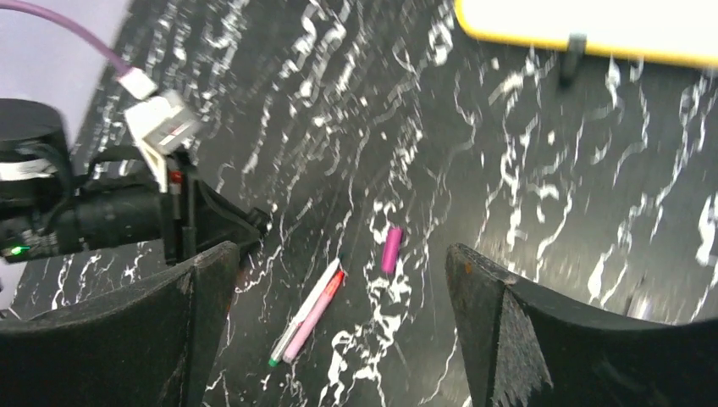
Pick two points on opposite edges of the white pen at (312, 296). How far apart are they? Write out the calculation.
Actual size ≈ 12.8 cm
Edges: (270, 364), (337, 257)
Apparent size = √((337 - 270)² + (364 - 257)²) = 126 px
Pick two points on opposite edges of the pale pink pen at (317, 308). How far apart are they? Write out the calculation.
Actual size ≈ 10.8 cm
Edges: (285, 361), (342, 270)
Apparent size = √((342 - 285)² + (361 - 270)²) = 107 px
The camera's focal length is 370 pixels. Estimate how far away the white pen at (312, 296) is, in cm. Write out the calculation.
Depth = focal length × actual size / apparent size = 370 × 12.8 / 126 = 37.6 cm
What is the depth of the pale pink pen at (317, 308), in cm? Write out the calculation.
Depth = focal length × actual size / apparent size = 370 × 10.8 / 107 = 37.3 cm
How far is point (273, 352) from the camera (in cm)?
37.1
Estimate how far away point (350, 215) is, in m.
0.377
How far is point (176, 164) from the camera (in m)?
0.316
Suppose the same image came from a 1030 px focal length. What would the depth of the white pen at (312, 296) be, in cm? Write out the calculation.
Depth = focal length × actual size / apparent size = 1030 × 12.8 / 126 = 104.6 cm
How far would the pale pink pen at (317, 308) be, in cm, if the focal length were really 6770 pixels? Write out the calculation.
Depth = focal length × actual size / apparent size = 6770 × 10.8 / 107 = 683.3 cm
